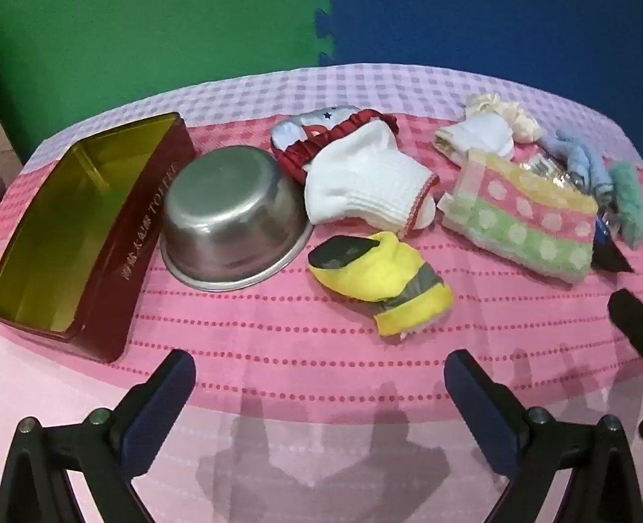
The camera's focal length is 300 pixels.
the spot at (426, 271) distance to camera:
15cm
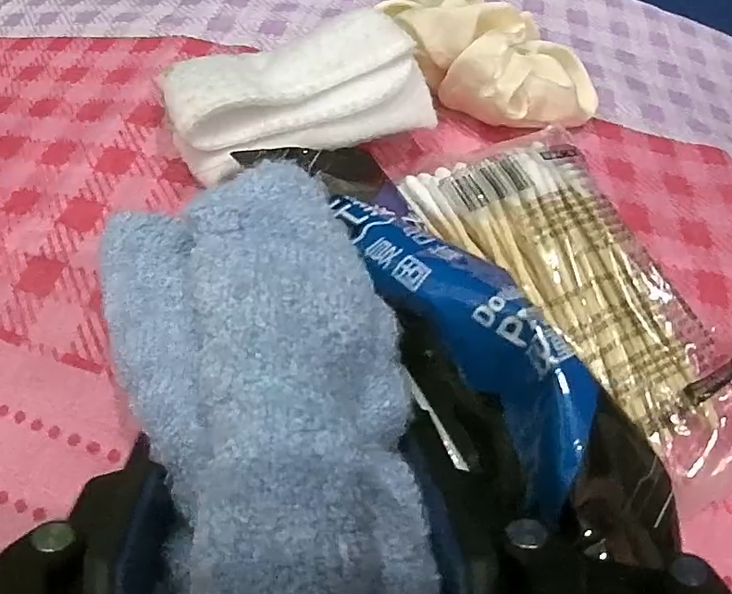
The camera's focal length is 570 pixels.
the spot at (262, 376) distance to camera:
9cm
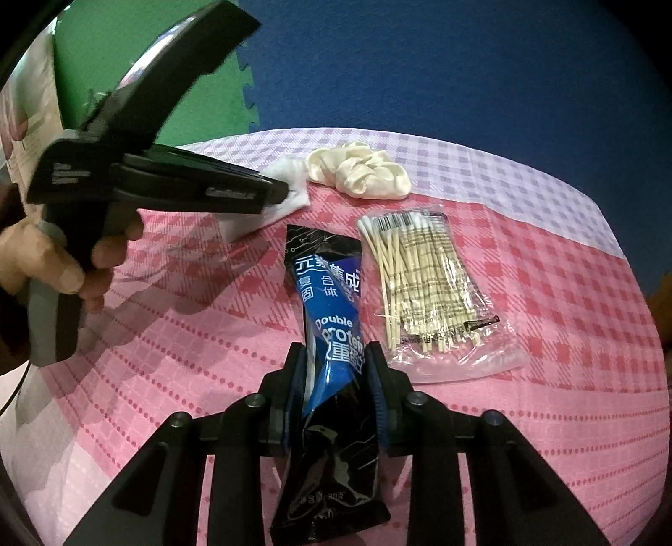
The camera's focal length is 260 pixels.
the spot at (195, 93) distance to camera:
33cm
